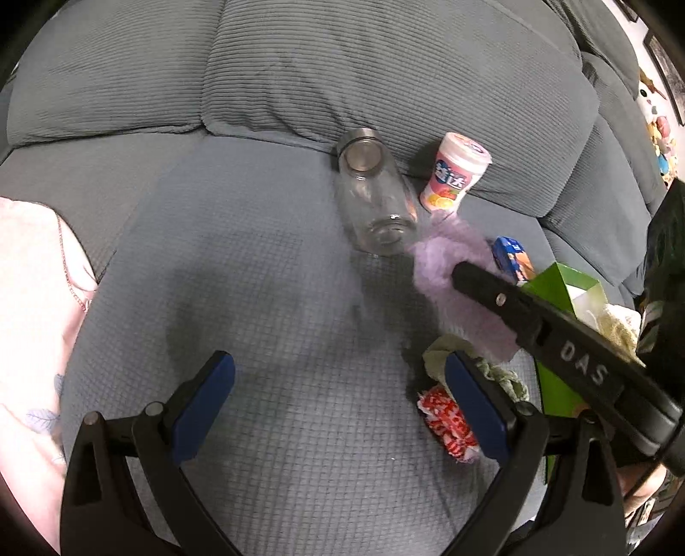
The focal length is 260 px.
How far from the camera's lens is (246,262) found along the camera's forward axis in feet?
0.742

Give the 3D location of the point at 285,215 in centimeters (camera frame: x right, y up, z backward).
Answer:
(-6.1, 6.9, -26.8)

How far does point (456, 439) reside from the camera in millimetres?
157

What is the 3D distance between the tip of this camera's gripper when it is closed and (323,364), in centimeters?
7.4

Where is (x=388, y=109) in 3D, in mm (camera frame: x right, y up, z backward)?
(60, 225, -291)

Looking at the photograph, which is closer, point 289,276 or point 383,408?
point 383,408

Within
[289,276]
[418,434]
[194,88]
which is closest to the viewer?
[418,434]

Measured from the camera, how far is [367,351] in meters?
0.211

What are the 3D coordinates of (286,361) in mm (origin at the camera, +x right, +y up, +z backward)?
(-43, -62, -190)

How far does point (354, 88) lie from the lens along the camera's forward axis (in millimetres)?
274

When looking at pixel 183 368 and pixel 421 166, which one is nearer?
pixel 183 368

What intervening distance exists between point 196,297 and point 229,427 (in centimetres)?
10.9

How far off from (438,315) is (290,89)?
33.4 centimetres

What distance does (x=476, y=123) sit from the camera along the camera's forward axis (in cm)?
28.7

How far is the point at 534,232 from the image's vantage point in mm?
423

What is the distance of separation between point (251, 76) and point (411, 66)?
0.212 meters

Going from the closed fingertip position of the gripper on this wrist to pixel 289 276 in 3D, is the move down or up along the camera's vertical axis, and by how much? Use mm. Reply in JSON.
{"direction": "up", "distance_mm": 38}

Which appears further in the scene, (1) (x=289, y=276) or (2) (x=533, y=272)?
(2) (x=533, y=272)

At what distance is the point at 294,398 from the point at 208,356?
0.072m

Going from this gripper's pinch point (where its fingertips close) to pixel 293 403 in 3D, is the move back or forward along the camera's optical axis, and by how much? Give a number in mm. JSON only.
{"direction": "forward", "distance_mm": 44}

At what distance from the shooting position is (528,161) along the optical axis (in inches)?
12.82

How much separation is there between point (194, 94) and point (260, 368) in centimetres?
38.5

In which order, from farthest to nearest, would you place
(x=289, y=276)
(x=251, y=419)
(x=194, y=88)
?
(x=194, y=88) → (x=289, y=276) → (x=251, y=419)

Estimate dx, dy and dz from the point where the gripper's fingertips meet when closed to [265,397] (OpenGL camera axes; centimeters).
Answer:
(-5.6, -5.0, -4.1)

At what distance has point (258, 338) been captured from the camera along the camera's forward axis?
0.193 m

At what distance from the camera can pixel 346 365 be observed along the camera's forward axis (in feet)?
0.657

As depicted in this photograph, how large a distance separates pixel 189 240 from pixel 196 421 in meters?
0.202
